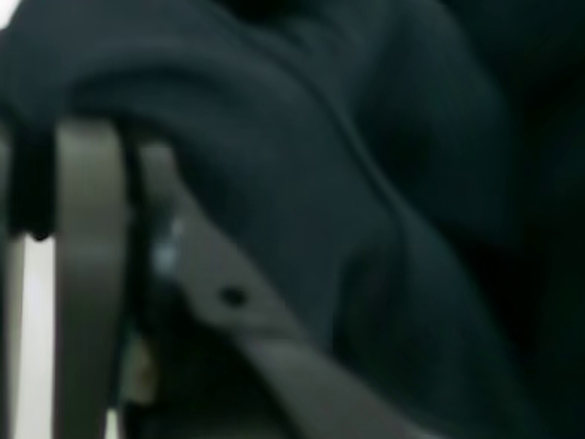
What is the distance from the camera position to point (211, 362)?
0.275 ft

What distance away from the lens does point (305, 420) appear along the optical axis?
0.233 feet

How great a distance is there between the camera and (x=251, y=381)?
77mm

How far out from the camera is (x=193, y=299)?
86 millimetres

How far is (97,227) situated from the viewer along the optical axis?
0.092m
